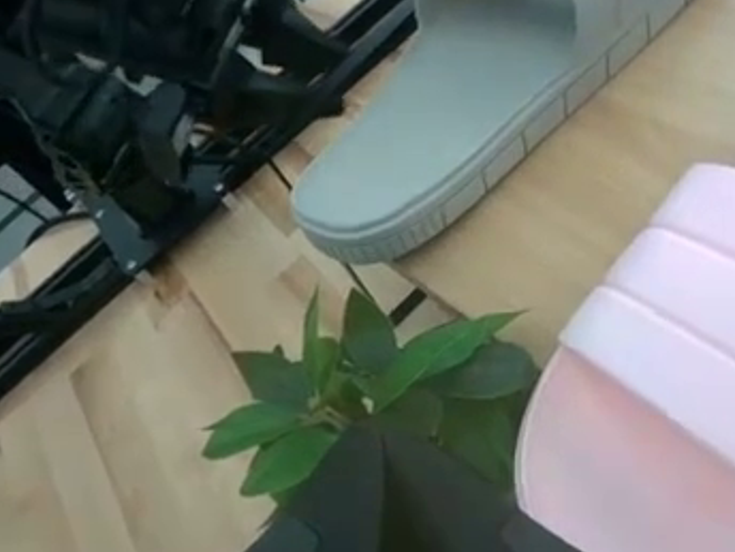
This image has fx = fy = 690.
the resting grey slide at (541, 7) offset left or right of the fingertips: right 8.3 cm
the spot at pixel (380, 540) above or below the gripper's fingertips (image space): below
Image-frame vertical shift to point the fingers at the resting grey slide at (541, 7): up
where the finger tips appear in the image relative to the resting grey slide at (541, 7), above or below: below
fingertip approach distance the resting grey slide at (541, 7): 22.2 cm
